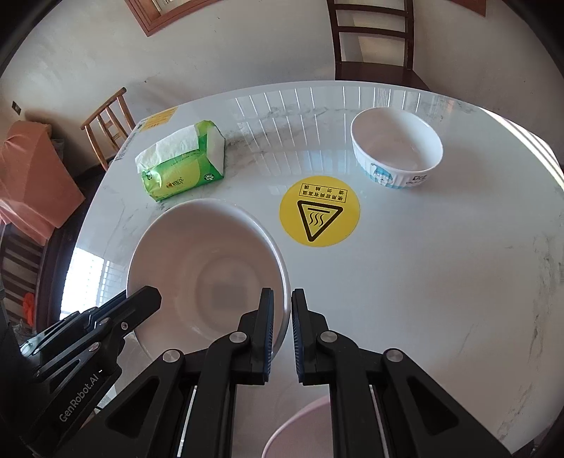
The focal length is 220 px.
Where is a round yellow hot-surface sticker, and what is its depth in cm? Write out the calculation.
Pixel: (320, 209)
Edges: (279, 211), (359, 211)
Size in the image = 359 - 279 = 80 px
Actual size ≈ 9.8 cm
Depth = focal length * actual size / size in the image = 220 * 9.8 / 80 = 26.9 cm
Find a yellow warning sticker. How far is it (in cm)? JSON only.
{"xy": [161, 118], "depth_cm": 47.8}
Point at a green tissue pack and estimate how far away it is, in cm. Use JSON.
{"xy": [187, 159], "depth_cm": 26.8}
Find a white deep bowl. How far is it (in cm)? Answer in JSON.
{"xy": [206, 255], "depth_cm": 15.1}
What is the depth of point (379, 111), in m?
0.225
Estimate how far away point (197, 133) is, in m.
0.260
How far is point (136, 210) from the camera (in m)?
0.348
